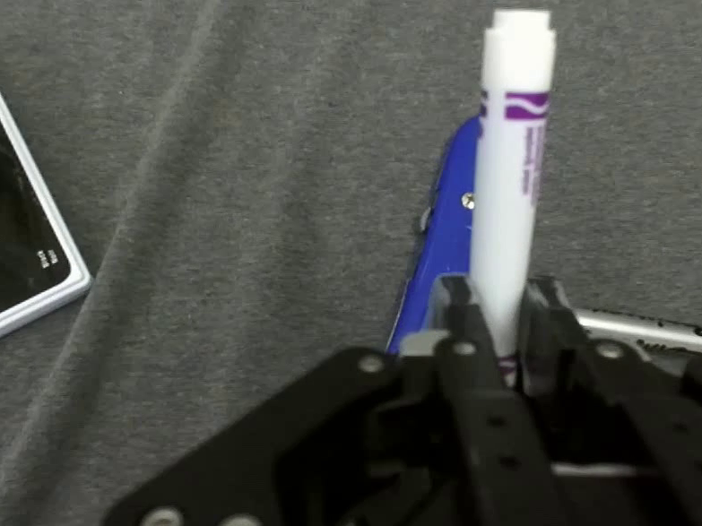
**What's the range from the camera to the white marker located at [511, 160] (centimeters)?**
15.1 centimeters

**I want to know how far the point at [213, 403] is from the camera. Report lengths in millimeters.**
283 millimeters

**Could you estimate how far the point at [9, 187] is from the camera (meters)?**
0.294 meters

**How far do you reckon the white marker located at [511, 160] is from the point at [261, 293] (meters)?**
0.172 meters

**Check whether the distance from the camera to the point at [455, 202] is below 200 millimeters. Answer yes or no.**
no

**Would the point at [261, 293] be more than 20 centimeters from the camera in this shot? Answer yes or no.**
yes

